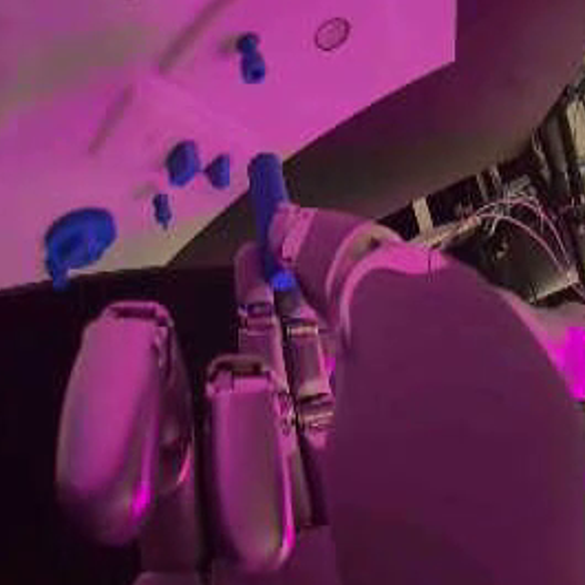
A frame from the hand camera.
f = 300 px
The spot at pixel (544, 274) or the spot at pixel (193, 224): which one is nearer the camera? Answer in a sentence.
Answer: Depth-wise, of the spot at pixel (544, 274) and the spot at pixel (193, 224), the nearer is the spot at pixel (193, 224).
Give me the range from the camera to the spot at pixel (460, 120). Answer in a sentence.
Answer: The distance from the camera to the spot at pixel (460, 120) is 33.2 centimeters.
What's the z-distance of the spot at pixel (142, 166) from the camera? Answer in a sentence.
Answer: From the lens, the spot at pixel (142, 166) is about 20.9 centimeters away.
